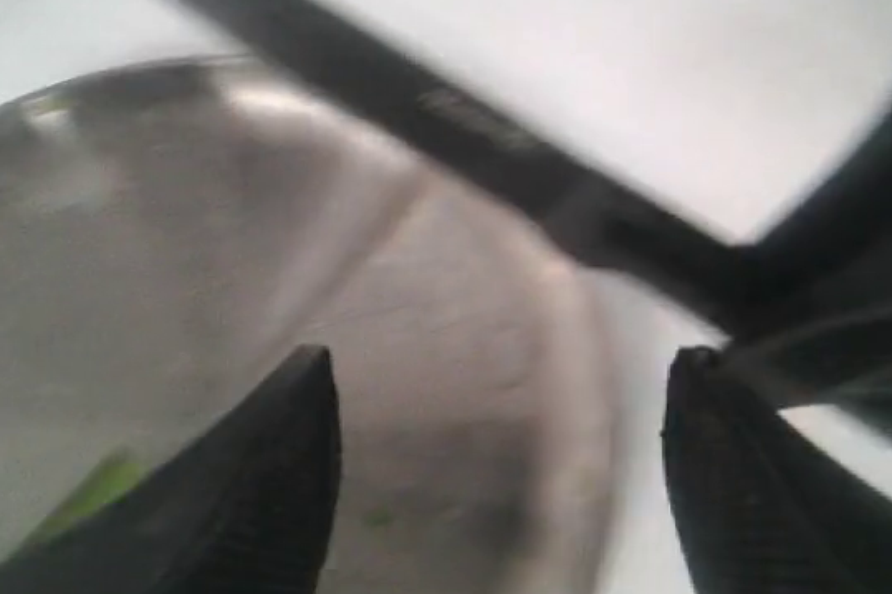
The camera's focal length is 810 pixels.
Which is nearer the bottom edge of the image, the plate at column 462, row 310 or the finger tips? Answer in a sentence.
The finger tips are nearer the bottom of the image than the plate at column 462, row 310.

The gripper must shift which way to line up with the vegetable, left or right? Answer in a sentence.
The side of the gripper that the vegetable is on is the left.

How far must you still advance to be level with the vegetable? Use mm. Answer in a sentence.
Depth-wise, along the approach, the vegetable lies in front of the fingers by 87 mm.

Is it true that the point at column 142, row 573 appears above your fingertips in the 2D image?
No.

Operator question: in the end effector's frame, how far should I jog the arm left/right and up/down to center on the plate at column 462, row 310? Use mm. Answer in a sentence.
In the gripper's own frame, pointing the fingers straight at the plate at column 462, row 310 calls for a shift of 13 mm left and 69 mm down.

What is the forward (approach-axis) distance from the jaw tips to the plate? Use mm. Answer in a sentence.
Moving straight along its axis, the tool tip reaches the level of the plate after 152 mm.

